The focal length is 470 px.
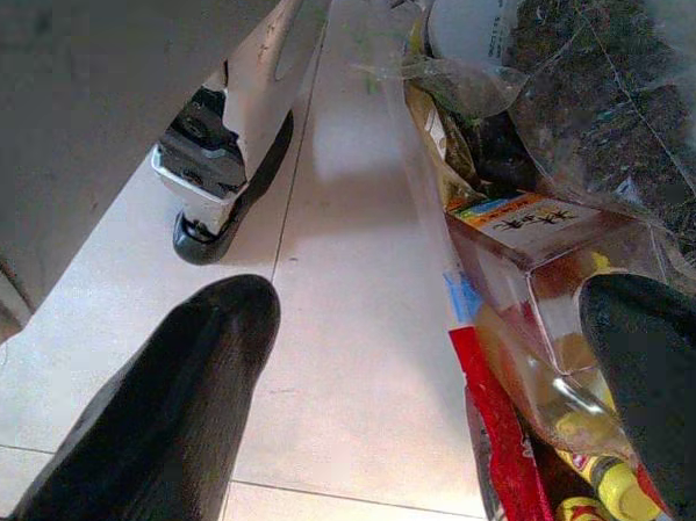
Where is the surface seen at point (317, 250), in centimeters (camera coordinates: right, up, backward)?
(-3.7, 1.3, -58.4)

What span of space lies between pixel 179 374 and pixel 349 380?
0.556m

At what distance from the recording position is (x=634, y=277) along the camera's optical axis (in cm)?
9.4

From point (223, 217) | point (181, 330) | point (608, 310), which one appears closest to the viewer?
point (181, 330)

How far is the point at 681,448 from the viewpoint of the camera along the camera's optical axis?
0.074 metres

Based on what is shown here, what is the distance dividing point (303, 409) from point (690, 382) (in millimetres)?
572

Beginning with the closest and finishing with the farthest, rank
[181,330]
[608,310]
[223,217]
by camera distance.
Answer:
[181,330] → [608,310] → [223,217]

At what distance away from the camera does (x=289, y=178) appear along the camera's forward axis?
0.567m

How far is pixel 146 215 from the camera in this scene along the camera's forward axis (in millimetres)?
552

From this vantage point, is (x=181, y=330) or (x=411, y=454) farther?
(x=411, y=454)

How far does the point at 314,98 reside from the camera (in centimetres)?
55.3

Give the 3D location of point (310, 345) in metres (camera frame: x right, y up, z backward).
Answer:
(-0.047, -0.107, -0.595)

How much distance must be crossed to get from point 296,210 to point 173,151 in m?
0.275

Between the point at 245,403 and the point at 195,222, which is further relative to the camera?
the point at 195,222

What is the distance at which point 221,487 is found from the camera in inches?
3.00

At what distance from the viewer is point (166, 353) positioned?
0.068 m

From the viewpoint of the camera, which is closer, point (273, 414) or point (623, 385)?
point (623, 385)

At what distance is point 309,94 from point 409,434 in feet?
1.479

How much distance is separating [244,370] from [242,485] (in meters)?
0.615

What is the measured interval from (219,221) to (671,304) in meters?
0.458

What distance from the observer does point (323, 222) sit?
57.9cm

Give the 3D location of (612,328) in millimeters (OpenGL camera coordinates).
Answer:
(51, -13, -91)

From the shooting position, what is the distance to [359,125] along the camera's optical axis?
563mm
